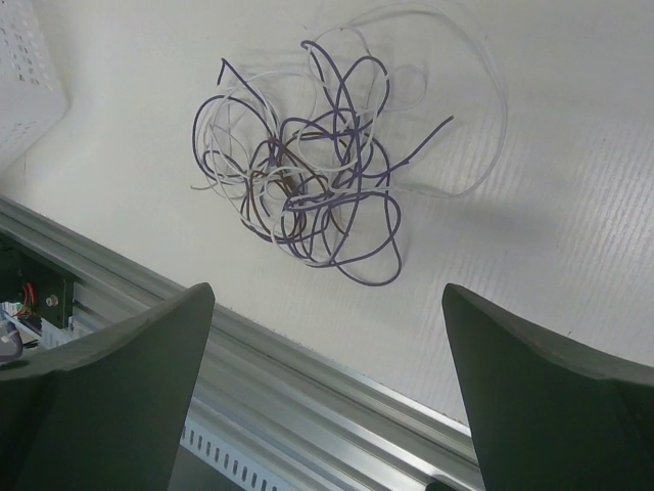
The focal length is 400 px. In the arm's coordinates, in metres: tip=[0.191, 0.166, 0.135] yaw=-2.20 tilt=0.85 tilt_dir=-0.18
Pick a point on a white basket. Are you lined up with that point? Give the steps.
White basket: at (33, 99)
Going straight down, the gripper lands at: (412, 252)
Error right in the image ≈ -0.331 m
Error up in the image ≈ 0.124 m
Image right, in the arm's axes = (cos(yaw), sin(yaw)) = (cos(-2.20), sin(-2.20)) = (-0.589, -0.808)
Image up, in the arm's axes = (-sin(yaw), cos(yaw)) = (0.808, -0.589)
Move = error right × image right + error up × image up = -0.331 × (-0.589, -0.808) + 0.124 × (0.808, -0.589) = (0.295, 0.194) m
Target = tip + move = (0.191, 0.166) + (0.295, 0.194) = (0.486, 0.360) m
Distance to move = √(0.295² + 0.194²) = 0.353 m
Lined up (within 0.02 m)? 0.353 ≥ 0.02, so no
